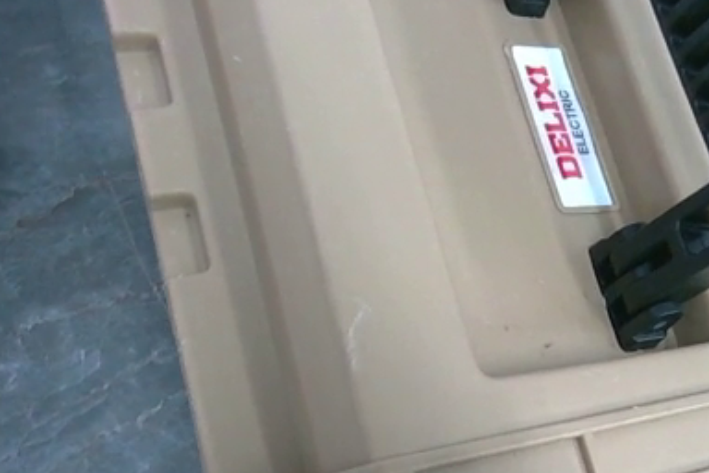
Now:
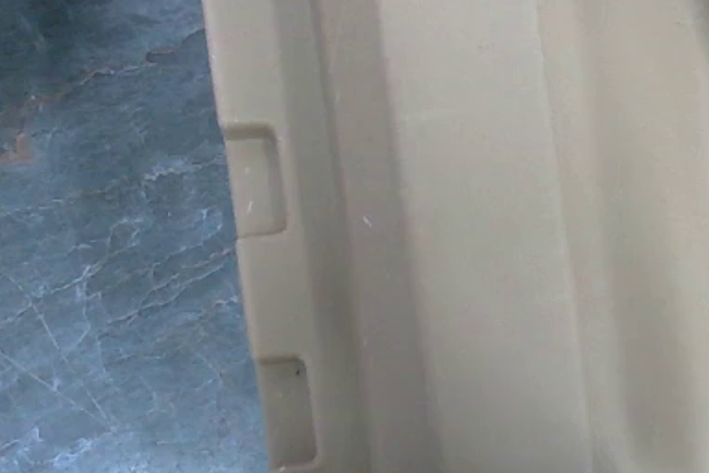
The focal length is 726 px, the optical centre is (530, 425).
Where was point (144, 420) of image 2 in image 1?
out of view
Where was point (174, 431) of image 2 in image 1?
out of view
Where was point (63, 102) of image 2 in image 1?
out of view
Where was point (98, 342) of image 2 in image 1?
out of view
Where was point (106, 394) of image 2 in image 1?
out of view
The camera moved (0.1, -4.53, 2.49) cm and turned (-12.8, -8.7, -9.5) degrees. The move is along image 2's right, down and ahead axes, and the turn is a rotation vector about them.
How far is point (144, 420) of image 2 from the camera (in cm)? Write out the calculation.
In image 1: out of view, so can't triangulate
Depth: about 31.0 cm
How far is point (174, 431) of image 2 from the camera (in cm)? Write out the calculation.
In image 1: out of view, so can't triangulate
Depth: about 31.3 cm
